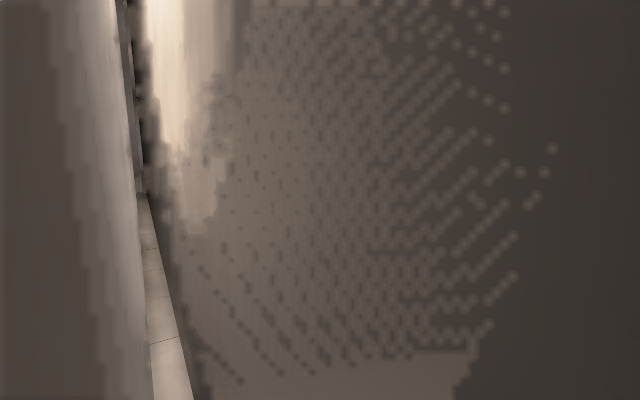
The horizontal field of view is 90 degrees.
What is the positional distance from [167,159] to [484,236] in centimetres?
119.5

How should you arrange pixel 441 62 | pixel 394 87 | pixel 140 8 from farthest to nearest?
pixel 140 8
pixel 394 87
pixel 441 62

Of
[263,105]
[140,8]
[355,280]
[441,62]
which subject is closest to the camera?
[441,62]

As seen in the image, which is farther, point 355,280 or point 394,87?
point 355,280

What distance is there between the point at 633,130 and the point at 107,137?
0.990ft

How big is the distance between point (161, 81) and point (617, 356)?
1.227 m

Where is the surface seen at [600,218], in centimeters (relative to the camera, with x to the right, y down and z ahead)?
(7.3, 0.5, 8.3)

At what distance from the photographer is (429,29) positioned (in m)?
0.123

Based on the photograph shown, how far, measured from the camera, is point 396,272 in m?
0.153

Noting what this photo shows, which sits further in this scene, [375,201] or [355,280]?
[355,280]

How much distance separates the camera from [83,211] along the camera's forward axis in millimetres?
108

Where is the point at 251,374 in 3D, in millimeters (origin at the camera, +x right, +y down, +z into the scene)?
(-87, 221, 404)

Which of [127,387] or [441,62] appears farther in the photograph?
[127,387]

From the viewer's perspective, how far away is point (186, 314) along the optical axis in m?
1.061

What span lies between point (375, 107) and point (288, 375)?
0.252m

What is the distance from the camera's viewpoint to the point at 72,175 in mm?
96

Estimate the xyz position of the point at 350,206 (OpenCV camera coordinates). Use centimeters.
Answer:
(1.7, 0.4, 18.1)

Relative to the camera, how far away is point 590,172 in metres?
0.084

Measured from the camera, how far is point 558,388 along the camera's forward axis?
0.096 metres

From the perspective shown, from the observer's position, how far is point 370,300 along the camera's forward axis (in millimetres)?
173

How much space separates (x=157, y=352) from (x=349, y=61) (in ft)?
5.052

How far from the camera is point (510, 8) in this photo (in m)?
0.097
